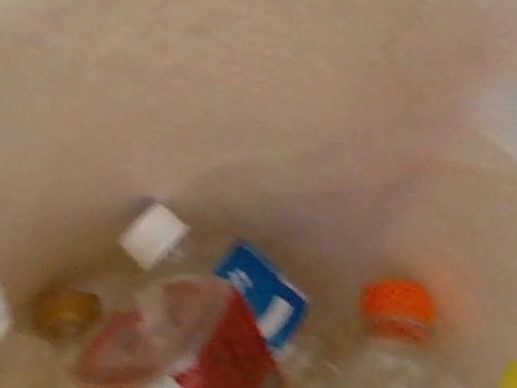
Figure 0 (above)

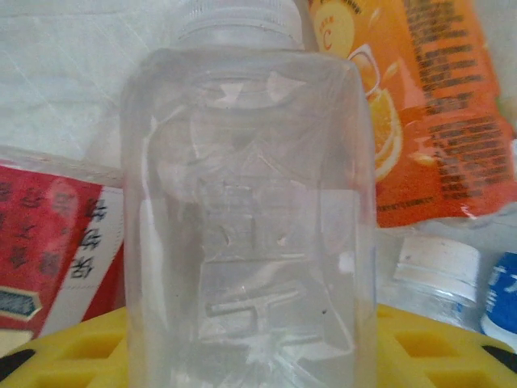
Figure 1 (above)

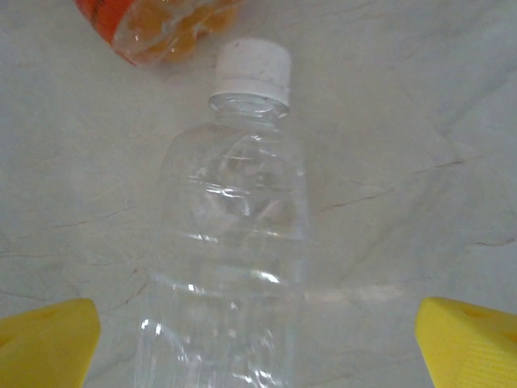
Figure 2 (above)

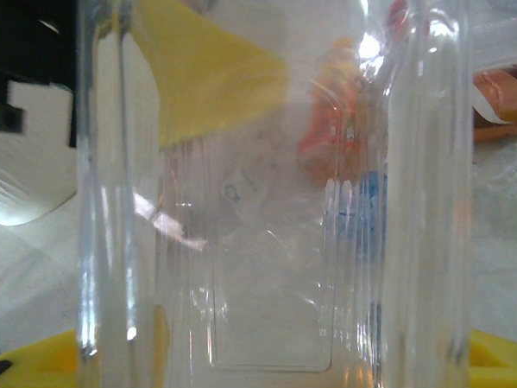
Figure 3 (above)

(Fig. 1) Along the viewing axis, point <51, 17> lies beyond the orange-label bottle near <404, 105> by 5 cm.
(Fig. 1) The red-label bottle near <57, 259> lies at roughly 9 cm from the camera.
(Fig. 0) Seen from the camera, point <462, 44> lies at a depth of 20 cm.
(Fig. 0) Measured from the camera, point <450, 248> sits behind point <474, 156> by 4 cm.
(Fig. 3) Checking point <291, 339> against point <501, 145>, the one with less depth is point <291, 339>.
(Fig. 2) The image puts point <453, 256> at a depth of 17 cm.
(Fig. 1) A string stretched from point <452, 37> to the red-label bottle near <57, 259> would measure 14 cm.
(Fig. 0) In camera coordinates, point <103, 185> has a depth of 27 cm.
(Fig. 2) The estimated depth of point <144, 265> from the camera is 16 cm.
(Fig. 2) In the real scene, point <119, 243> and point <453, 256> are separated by 18 cm, point to point.
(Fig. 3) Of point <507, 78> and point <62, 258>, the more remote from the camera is point <62, 258>.
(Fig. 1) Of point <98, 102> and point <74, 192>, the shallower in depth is point <74, 192>.
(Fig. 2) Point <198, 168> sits 15 cm from the camera.
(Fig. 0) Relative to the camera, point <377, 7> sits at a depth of 20 cm.
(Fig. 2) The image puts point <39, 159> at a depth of 15 cm.
